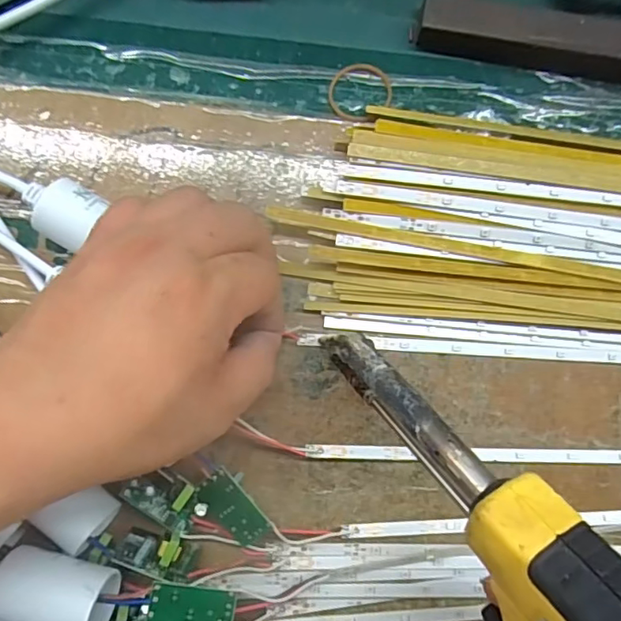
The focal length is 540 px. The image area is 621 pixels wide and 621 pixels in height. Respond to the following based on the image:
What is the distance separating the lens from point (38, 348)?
174mm

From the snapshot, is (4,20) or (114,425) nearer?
(114,425)

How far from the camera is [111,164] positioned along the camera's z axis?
0.875 ft

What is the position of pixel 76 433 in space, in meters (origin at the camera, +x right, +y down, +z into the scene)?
(-0.074, 0.039, 0.169)

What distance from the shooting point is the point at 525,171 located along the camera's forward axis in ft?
0.827

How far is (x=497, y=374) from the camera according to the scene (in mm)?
264

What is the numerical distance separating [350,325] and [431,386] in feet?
0.164

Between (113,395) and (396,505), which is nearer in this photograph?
(113,395)

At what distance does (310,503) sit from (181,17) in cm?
25.1

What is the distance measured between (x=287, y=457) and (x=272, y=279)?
94mm

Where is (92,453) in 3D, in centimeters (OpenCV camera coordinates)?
(-6.9, 4.5, 17.0)

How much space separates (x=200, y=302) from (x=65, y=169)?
13.6cm

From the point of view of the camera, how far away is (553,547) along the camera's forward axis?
0.521 feet

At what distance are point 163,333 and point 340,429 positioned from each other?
117mm

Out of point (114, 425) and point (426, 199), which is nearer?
point (114, 425)

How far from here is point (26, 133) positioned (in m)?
0.266

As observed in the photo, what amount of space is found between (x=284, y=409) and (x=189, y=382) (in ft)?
0.285

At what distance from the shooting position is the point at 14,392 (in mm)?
170

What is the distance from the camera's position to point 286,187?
26.8 cm

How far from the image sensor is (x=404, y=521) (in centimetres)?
25.6

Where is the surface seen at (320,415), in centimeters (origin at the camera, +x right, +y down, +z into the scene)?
(0.5, 5.1, 26.1)
